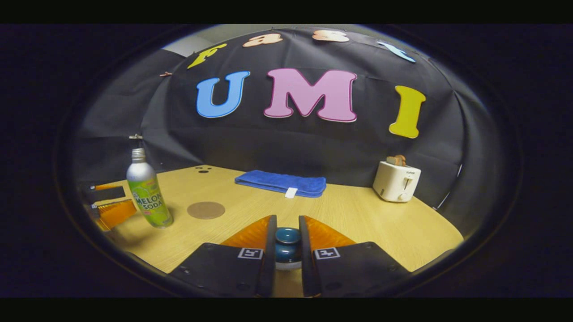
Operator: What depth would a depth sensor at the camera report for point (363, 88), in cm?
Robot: Somewhere near 36.4 cm.
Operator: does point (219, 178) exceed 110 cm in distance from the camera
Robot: no
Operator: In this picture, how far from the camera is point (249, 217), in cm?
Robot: 29.4 cm, roughly.
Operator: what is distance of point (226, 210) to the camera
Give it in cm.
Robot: Roughly 30.1 cm from the viewpoint.
